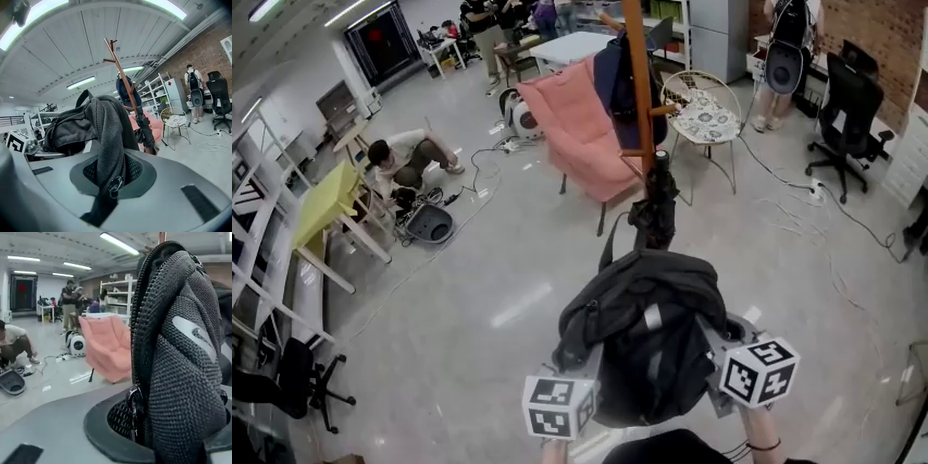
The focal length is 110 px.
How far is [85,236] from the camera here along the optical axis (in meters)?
2.511

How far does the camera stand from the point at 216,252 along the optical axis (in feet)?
5.370

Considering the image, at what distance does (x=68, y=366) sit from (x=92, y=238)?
3395 mm

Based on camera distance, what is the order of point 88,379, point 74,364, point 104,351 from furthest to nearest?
1. point 74,364
2. point 88,379
3. point 104,351

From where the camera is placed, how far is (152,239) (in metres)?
2.179

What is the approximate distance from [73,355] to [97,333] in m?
1.049

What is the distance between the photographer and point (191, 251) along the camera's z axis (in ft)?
6.982

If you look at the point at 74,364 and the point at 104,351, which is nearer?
the point at 104,351

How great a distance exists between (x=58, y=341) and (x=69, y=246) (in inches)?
112.50

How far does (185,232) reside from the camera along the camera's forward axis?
145.5cm

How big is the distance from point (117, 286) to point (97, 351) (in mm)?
4092

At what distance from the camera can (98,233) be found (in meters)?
2.305

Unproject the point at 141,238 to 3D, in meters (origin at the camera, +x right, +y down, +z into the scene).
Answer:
(0.399, -2.738, 2.098)

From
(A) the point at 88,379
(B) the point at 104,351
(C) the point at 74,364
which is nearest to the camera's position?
(B) the point at 104,351

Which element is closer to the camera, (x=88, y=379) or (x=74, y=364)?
(x=88, y=379)

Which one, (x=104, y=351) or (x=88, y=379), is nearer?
(x=104, y=351)

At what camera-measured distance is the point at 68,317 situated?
3989 millimetres

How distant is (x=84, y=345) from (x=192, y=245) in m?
3.749

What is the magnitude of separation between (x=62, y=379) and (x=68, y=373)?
0.146 meters

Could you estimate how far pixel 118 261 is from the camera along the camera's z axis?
154.32 inches

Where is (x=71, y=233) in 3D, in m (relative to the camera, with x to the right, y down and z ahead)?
(-1.545, -2.923, 2.373)

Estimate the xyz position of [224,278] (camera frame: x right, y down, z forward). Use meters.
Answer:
(2.744, -1.832, 1.745)

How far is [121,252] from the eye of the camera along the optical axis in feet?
10.959
